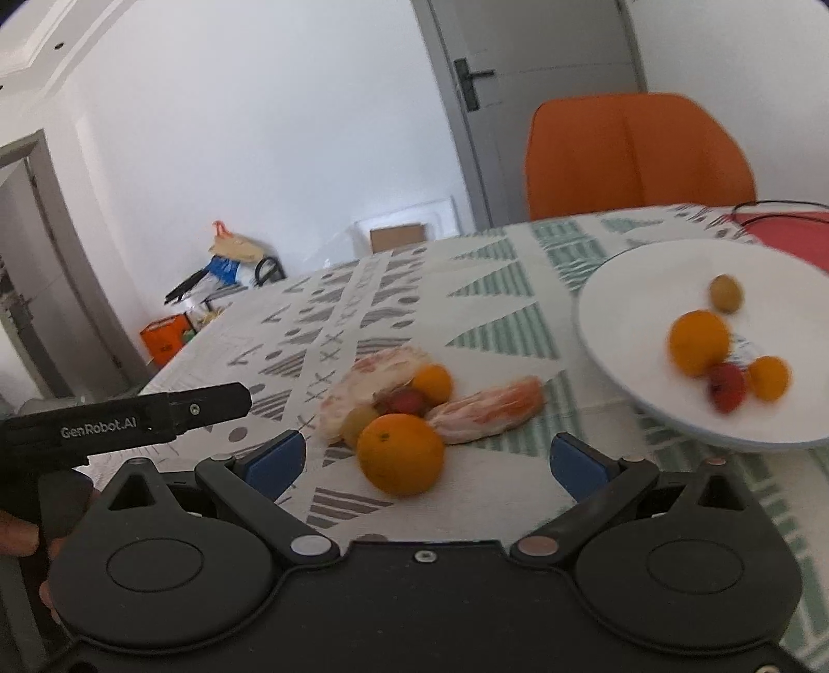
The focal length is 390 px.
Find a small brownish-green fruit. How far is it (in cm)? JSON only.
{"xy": [724, 290], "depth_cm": 20.3}
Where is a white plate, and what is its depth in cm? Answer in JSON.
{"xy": [628, 307], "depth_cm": 22.6}
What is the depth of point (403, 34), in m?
1.218
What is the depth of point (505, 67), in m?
1.250
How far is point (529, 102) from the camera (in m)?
1.323
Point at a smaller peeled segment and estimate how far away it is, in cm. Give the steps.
Pixel: (496, 410)
Endpoints: (480, 392), (494, 434)
Size in pixels = sqrt((494 - 480)^2 + (434 - 392)^2) = 44 px
Real size ≈ 2.3 cm
Depth = focal length * real size / size in pixels = 390 * 2.3 / 44 = 20.4 cm
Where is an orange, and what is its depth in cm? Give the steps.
Pixel: (398, 449)
Endpoints: (357, 455), (443, 455)
Size in pixels = 443 - 357 = 86 px
Real size ≈ 4.1 cm
Depth = focal length * real size / size in pixels = 390 * 4.1 / 86 = 18.6 cm
